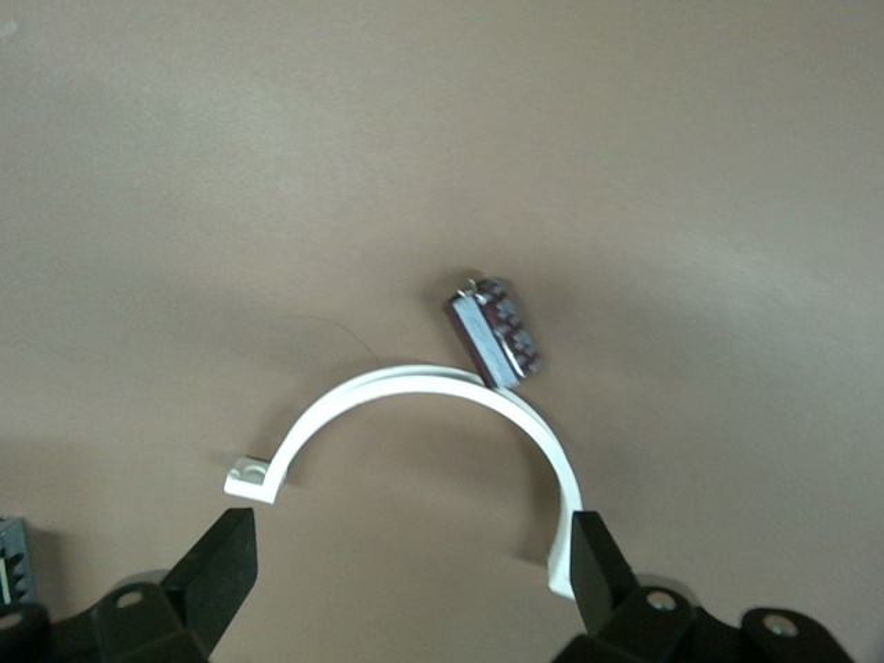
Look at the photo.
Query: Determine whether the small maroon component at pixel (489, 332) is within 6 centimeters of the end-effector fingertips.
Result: no
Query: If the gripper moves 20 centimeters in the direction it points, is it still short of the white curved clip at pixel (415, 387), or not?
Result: no
